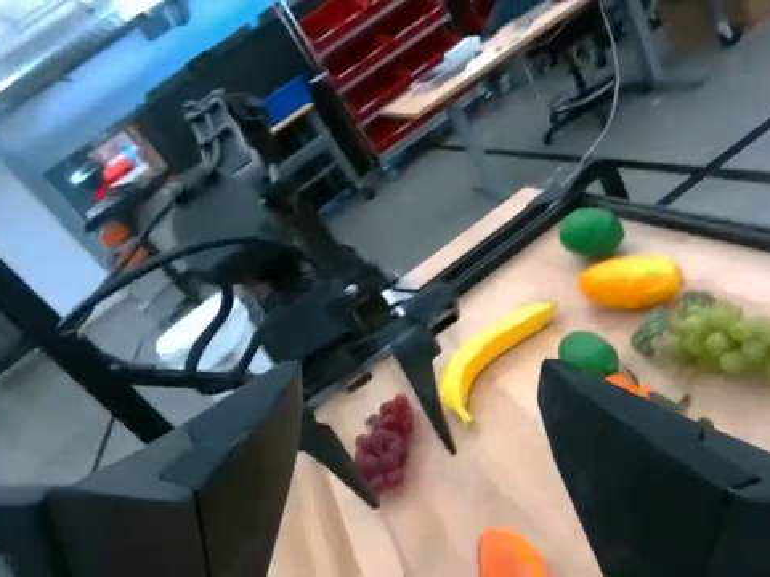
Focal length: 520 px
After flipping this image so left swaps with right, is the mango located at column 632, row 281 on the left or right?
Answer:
Left.
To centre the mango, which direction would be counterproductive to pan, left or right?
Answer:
Left.
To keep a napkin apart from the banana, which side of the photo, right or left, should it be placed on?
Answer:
Left.
